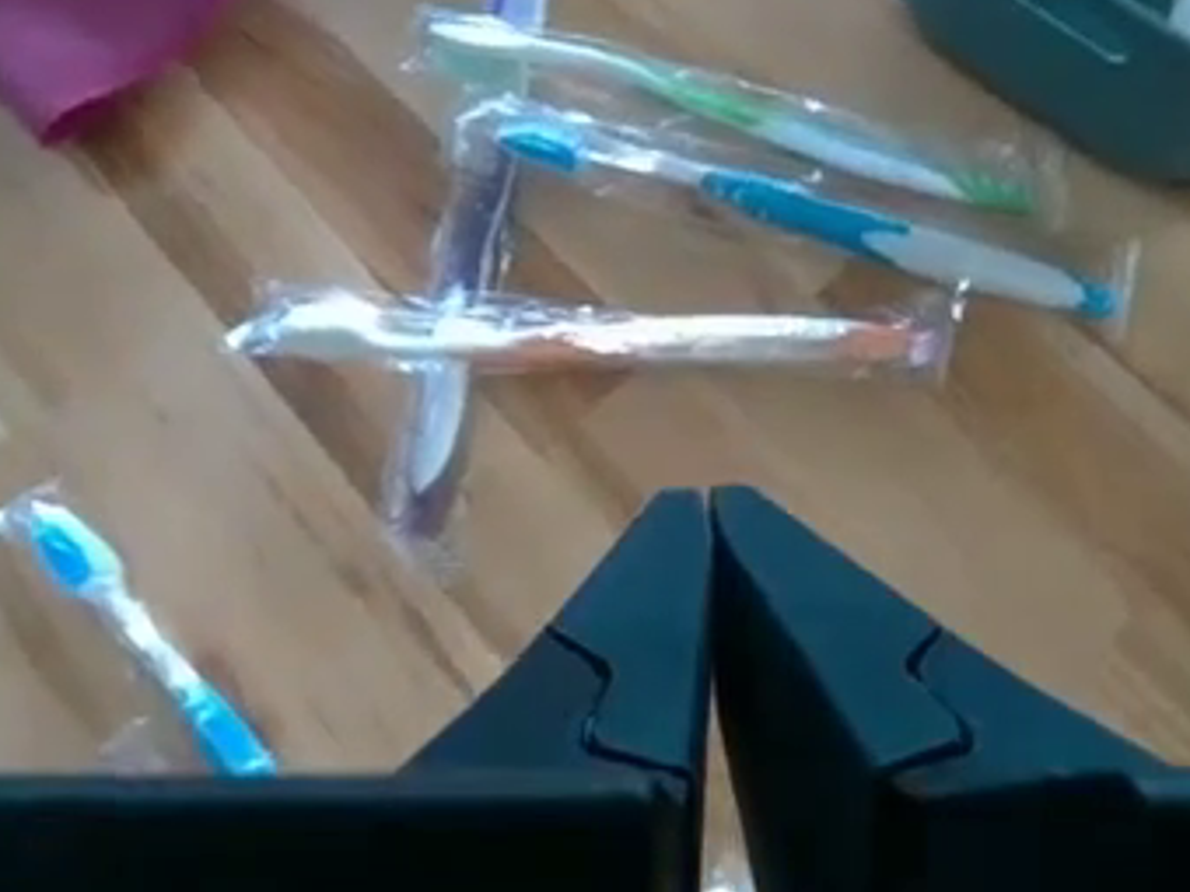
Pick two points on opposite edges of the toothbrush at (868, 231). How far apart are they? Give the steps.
Actual size ~ 18.2 cm
Endpoints: (497, 124), (1119, 304)
Size in the image = sqrt((1119 - 497)**2 + (304 - 124)**2) = 648 px
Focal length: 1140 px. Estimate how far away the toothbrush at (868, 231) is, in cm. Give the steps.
Distance from the camera = focal length * actual size / size in the image = 1140 * 18.2 / 648 = 32.0 cm
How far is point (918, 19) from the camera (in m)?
0.34
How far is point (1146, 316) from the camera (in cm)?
30.9
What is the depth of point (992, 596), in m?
0.29
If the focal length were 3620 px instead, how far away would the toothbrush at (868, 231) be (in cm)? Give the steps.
Distance from the camera = focal length * actual size / size in the image = 3620 * 18.2 / 648 = 101.7 cm
